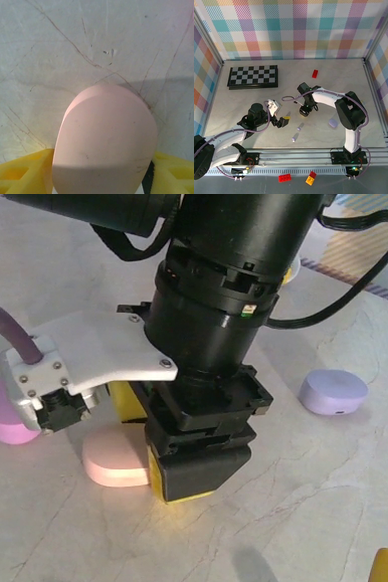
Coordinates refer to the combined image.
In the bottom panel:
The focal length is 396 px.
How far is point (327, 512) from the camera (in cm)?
27.9
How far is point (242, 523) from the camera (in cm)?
26.1
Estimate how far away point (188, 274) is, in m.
0.17
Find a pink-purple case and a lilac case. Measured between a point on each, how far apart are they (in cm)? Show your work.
Pink-purple case: pixel (7, 418), depth ~ 26.0 cm
Lilac case: pixel (334, 392), depth ~ 34.0 cm
Offset across the image ~ 25.1 cm
Depth offset = 34.0 - 26.0 = 8.0 cm
Straight-line distance = sqrt(offset across the image**2 + depth offset**2) = sqrt(25.1**2 + 8.0**2) = 26.3 cm
